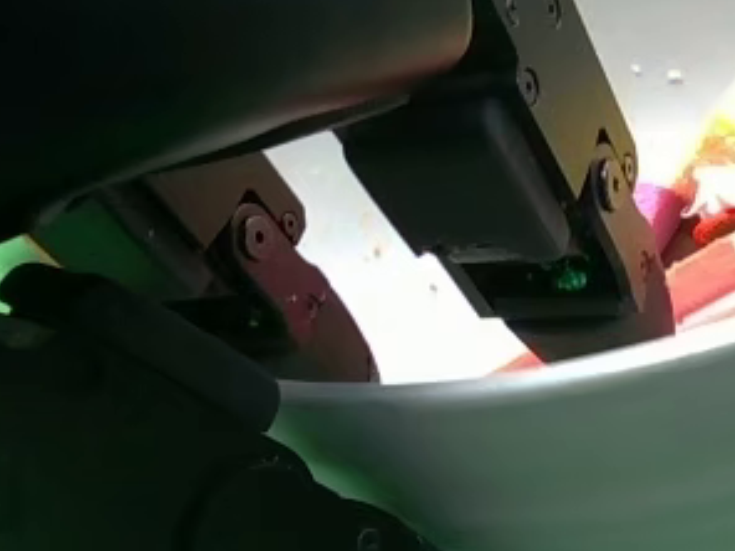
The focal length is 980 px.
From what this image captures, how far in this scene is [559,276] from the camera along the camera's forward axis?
13.6cm

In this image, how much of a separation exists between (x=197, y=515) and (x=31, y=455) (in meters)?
0.017

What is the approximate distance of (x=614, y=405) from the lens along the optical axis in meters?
0.100

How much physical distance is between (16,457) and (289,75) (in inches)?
1.53

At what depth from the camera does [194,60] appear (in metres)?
0.069

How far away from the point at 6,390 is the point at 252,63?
34 mm

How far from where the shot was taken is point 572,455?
10.7 centimetres

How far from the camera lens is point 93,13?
0.064 meters

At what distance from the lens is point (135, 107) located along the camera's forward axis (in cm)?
6.7

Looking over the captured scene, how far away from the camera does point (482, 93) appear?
4.39 inches

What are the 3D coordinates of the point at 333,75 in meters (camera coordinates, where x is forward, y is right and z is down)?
(0.078, -0.002, -0.015)

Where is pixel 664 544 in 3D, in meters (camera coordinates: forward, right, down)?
(0.121, 0.038, 0.035)

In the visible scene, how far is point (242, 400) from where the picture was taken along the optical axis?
10.0 centimetres

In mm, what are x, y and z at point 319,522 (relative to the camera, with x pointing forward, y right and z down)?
(103, -5, 26)

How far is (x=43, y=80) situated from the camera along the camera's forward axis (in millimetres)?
63
